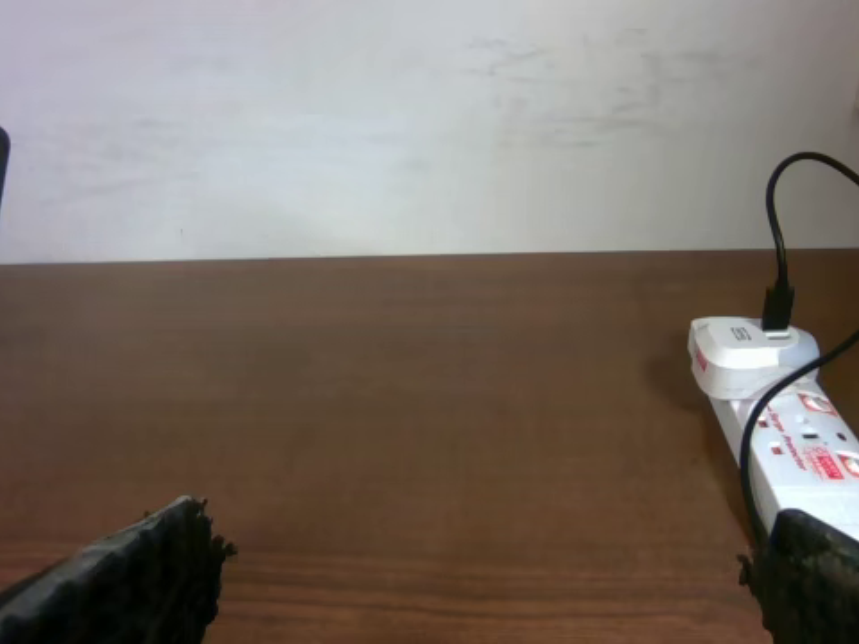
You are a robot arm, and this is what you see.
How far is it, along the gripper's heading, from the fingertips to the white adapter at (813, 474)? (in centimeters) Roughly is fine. About 17 cm.
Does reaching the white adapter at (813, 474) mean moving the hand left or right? Right.
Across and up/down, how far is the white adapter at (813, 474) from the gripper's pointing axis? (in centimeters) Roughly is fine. Right: 16 cm; down: 12 cm.
